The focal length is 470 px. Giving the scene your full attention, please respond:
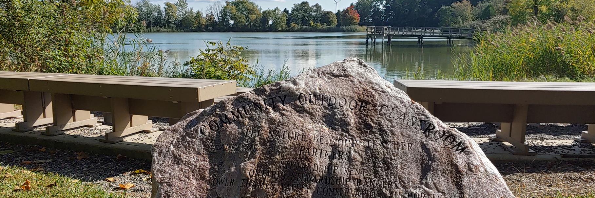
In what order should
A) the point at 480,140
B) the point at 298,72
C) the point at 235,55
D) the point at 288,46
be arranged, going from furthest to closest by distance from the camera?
1. the point at 288,46
2. the point at 298,72
3. the point at 235,55
4. the point at 480,140

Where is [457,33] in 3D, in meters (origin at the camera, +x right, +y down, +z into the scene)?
(12.24, -5.05, 35.76)

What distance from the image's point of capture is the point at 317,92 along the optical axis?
2.67 m

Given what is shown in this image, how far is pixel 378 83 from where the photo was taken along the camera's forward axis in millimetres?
2726

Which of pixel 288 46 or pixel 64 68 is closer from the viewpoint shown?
pixel 64 68

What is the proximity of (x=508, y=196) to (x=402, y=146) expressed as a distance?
587 millimetres

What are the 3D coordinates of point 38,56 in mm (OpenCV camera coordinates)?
(-4007, -663, 7228)

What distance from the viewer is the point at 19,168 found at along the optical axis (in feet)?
13.5

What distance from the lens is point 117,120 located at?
470 centimetres

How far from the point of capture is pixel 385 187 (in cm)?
246

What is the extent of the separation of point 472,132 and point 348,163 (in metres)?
3.63

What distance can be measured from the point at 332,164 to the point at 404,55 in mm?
22276

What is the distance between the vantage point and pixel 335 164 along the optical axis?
2.54 m

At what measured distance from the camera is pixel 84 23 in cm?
813

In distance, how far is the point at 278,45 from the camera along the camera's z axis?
26.9 m

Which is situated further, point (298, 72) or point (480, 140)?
point (298, 72)

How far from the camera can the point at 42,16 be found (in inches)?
284

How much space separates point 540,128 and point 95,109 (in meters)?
5.26

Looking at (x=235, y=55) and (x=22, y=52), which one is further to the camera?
(x=235, y=55)

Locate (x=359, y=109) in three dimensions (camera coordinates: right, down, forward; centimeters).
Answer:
(35, 6, 263)

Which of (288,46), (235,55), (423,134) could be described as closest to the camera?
(423,134)

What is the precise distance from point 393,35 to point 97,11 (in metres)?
31.1

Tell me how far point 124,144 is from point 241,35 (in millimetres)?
44789
